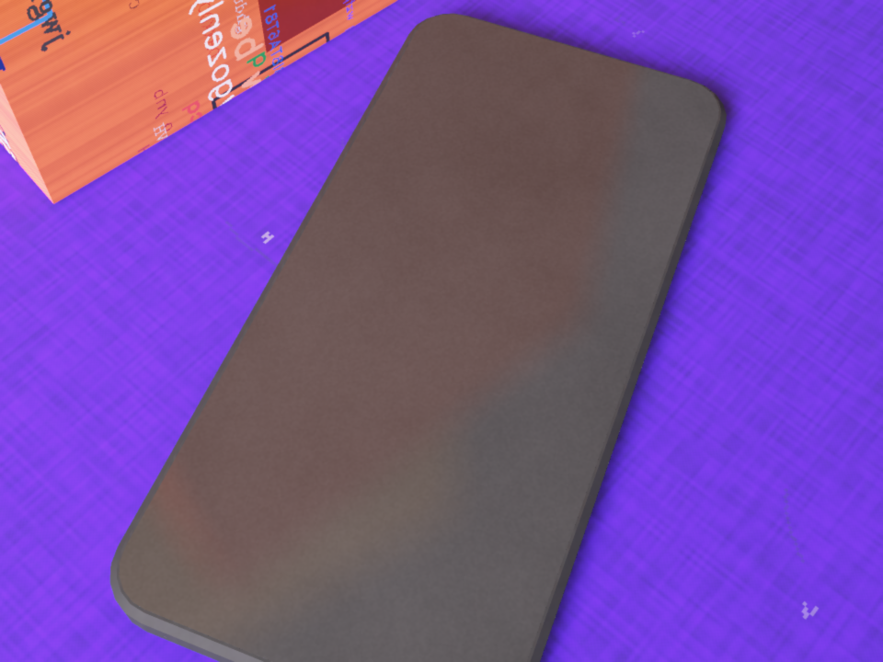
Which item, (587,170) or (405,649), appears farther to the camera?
(587,170)

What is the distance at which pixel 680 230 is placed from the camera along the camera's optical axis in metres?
0.239

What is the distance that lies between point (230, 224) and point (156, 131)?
0.095 feet

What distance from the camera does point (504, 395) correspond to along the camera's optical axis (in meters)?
0.218

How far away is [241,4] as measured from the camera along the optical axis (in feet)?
0.813

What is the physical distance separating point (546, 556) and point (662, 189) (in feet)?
0.284

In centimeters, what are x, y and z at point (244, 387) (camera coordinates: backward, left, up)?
(-21.9, 3.7, -1.1)

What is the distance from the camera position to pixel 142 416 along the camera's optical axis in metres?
0.224

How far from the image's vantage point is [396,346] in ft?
0.734

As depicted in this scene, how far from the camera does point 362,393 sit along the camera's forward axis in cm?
21.8

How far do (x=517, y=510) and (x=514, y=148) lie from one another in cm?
8.4

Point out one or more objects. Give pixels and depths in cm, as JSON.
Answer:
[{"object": "phone", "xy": [431, 365], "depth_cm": 22.2}]

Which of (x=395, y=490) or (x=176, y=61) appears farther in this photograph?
(x=176, y=61)

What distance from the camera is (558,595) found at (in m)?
0.199

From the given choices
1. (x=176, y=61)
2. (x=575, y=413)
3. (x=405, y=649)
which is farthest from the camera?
(x=176, y=61)

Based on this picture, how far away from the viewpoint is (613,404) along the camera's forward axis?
218 millimetres

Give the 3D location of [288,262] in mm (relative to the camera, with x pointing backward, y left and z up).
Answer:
(-234, 31, 14)

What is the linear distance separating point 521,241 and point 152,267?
0.255 feet
